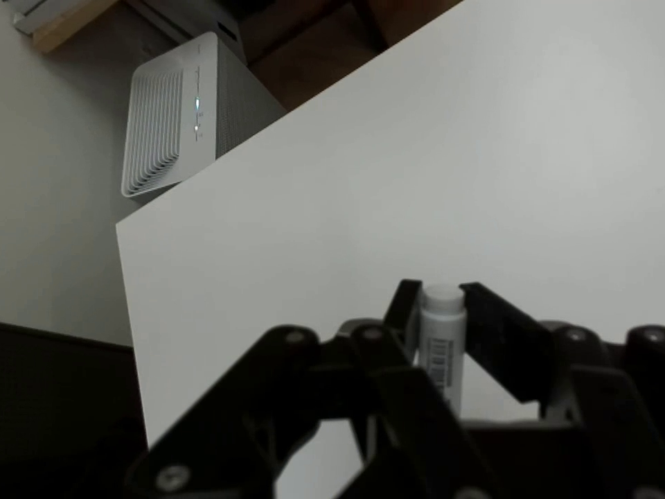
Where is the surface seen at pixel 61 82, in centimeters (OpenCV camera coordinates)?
(-58.4, -36.0, 112.4)

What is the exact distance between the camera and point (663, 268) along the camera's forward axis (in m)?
0.380

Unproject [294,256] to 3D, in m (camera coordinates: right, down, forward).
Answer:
(-0.040, 0.007, 0.541)

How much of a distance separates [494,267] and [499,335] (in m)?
0.318

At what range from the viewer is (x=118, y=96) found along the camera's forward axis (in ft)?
4.256

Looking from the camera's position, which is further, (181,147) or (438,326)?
(181,147)

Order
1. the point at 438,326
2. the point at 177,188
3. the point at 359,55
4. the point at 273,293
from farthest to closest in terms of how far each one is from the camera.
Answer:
1. the point at 359,55
2. the point at 177,188
3. the point at 273,293
4. the point at 438,326

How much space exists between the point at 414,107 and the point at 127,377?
2.411 feet

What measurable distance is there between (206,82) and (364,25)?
2.504 feet

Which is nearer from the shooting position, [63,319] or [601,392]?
[601,392]

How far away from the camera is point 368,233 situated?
0.509 metres

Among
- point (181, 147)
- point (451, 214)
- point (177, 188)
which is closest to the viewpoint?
point (451, 214)

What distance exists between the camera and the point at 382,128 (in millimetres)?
542

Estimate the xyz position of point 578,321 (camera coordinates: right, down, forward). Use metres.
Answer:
(0.194, 0.057, 0.395)

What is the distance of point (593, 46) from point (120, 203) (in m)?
0.991

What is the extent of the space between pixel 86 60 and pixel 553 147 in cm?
116.3

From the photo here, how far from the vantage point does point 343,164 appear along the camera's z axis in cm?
55.0

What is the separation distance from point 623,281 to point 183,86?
38.00 inches

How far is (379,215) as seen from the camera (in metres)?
0.510

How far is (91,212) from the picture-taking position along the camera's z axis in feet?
3.451

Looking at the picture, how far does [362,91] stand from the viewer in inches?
22.45

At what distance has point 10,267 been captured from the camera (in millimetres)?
841

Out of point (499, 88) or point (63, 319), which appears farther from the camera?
point (63, 319)
